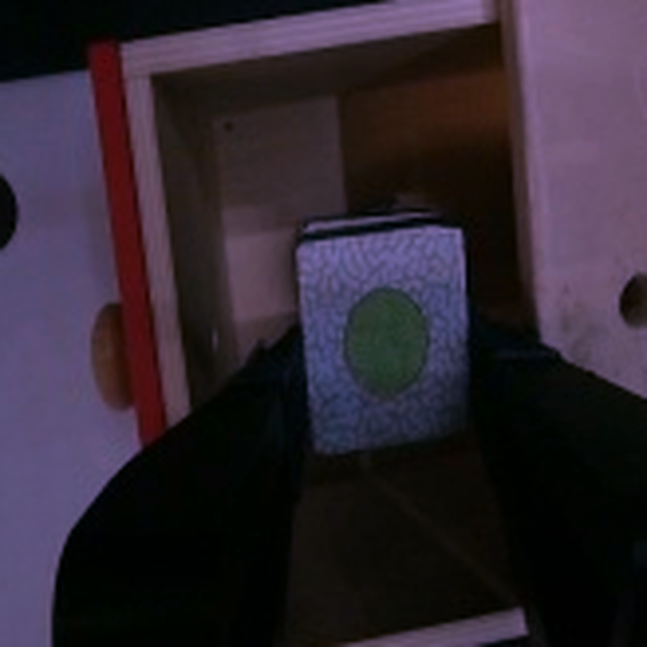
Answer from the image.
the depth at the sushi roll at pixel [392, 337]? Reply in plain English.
From the lens, the sushi roll at pixel [392, 337] is about 132 mm away.
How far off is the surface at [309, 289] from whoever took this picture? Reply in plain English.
The distance between the camera and the surface at [309, 289] comes out to 130 mm.
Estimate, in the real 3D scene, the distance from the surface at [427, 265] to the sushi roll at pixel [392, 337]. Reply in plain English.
Going straight from the surface at [427, 265] to the sushi roll at pixel [392, 337] covers 14 mm.
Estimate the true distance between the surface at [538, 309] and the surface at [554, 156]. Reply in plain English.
The Euclidean distance from the surface at [538, 309] to the surface at [554, 156] measures 23 mm.
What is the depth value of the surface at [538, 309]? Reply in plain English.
The range from the camera to the surface at [538, 309] is 122 mm.
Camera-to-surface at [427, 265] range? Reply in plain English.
The surface at [427, 265] has a depth from the camera of 129 mm.
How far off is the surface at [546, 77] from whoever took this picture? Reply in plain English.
From the lens, the surface at [546, 77] is about 116 mm away.
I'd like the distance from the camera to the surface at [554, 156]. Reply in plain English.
Relative to the camera, the surface at [554, 156] sits at a depth of 118 mm.
